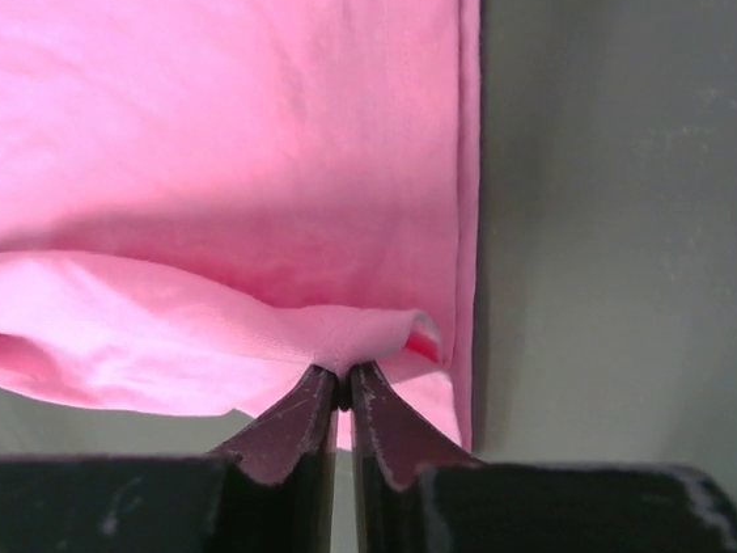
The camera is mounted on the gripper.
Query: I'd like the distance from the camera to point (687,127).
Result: 13.2 cm
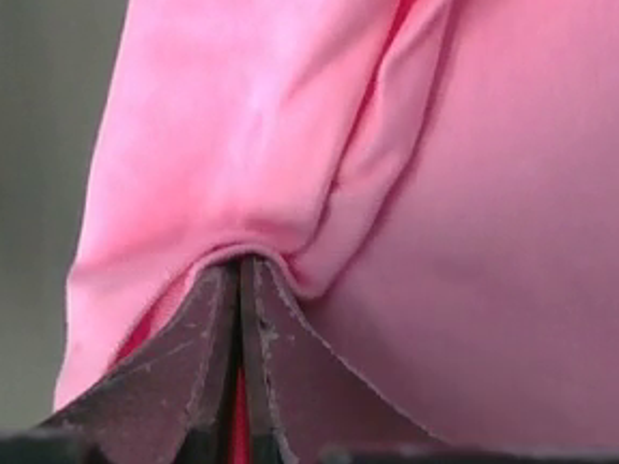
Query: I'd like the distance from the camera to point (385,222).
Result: 12.8 cm
